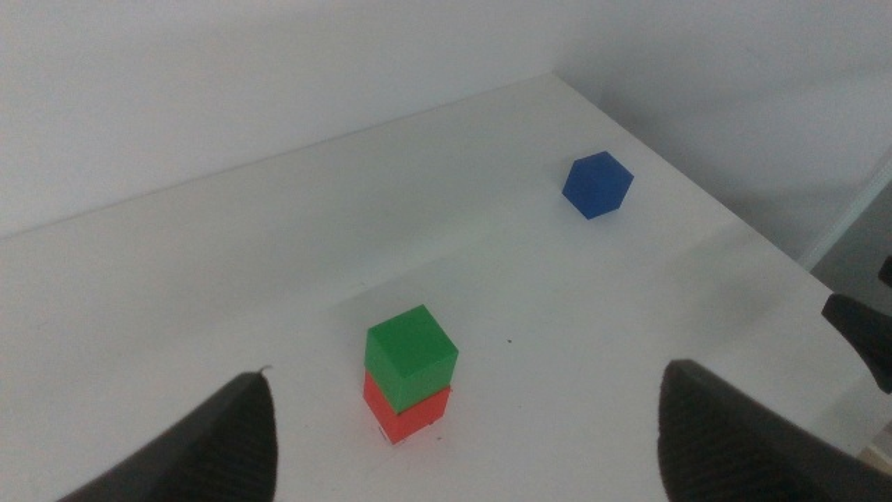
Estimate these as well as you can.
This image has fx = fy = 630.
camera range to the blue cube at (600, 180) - 688 mm
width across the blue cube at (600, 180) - 68 mm
